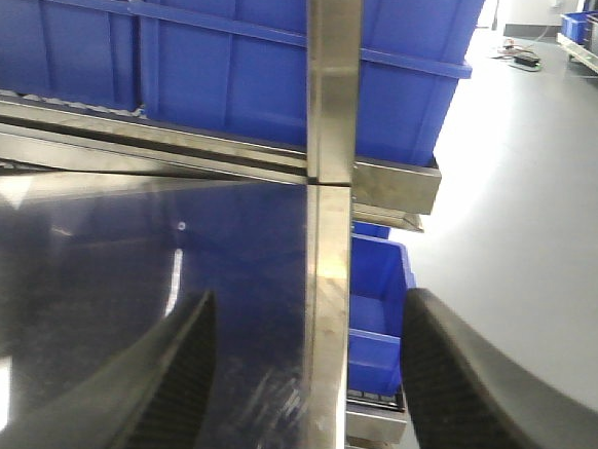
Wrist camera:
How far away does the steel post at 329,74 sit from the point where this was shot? The depth is 61.5 centimeters.
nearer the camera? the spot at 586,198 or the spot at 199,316 I'd say the spot at 199,316.
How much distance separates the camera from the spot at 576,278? Around 179.5 centimeters.
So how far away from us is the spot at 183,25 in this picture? It's roughly 69.1 centimeters from the lens.
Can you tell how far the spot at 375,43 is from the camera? Depth: 68.4 centimeters.
